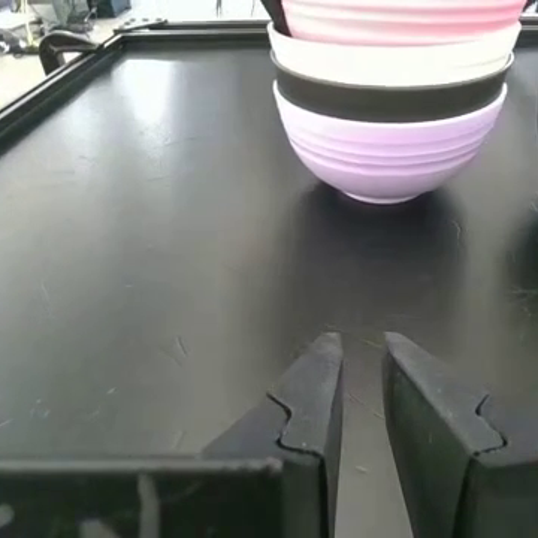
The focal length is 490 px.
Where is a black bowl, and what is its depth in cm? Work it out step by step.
Location: (365, 103)
Opposite edges: (278, 87), (501, 88)
Span in pixels = sqrt((501 - 278)^2 + (88 - 87)^2) = 223 px
Actual span ≈ 12.6 cm
Depth = focal length * actual span / span in pixels = 490 * 12.6 / 223 = 27.7 cm
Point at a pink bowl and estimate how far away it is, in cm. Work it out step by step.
Location: (465, 23)
Opposite edges: (287, 23), (514, 23)
Span in pixels = 514 - 287 = 227 px
Actual span ≈ 11.8 cm
Depth = focal length * actual span / span in pixels = 490 * 11.8 / 227 = 25.5 cm
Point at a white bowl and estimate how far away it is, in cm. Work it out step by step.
Location: (455, 62)
Opposite edges: (275, 55), (508, 54)
Span in pixels = sqrt((508 - 275)^2 + (55 - 54)^2) = 233 px
Actual span ≈ 12.6 cm
Depth = focal length * actual span / span in pixels = 490 * 12.6 / 233 = 26.5 cm
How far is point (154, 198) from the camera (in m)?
0.37
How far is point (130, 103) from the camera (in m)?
0.52
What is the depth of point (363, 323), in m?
0.26
